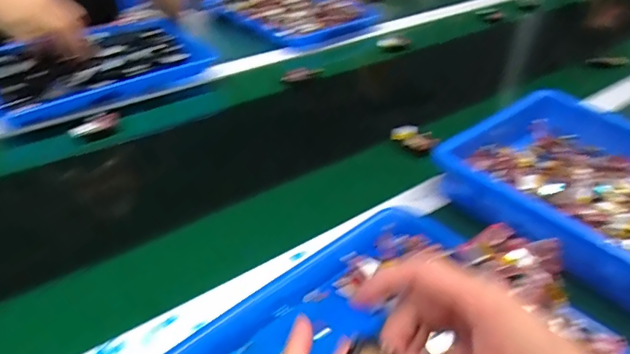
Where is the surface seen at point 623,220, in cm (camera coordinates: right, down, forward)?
(31.1, 4.4, 48.2)

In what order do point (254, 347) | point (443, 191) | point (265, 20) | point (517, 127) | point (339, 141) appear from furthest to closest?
point (339, 141) > point (265, 20) > point (517, 127) > point (443, 191) > point (254, 347)

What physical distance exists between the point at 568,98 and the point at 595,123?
0.045 metres

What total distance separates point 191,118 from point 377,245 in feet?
1.383

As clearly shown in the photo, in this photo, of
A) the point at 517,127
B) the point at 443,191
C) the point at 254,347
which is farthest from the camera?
the point at 517,127

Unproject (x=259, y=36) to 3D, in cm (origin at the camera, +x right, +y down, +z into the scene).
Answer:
(-10.7, -27.1, 92.7)

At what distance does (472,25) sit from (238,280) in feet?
2.769

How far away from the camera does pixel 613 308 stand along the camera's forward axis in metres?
0.433

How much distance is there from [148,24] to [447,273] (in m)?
0.820

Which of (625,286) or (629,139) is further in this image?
(629,139)

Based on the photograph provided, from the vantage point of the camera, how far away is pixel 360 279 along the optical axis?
43.3 centimetres

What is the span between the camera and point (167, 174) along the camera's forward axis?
3.097 ft

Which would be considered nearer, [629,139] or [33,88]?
[629,139]

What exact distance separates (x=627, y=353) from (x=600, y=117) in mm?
330

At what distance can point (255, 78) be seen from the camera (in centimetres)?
78.0

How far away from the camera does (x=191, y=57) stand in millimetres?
790

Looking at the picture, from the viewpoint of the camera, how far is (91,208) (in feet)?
3.128

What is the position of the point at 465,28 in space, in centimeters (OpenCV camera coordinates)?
(33.6, -33.0, 106.7)

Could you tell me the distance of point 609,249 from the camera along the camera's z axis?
0.411m

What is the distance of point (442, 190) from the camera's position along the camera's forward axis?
0.542 m

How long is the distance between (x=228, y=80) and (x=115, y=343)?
1.579 feet

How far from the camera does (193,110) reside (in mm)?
761

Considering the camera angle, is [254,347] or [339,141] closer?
[254,347]
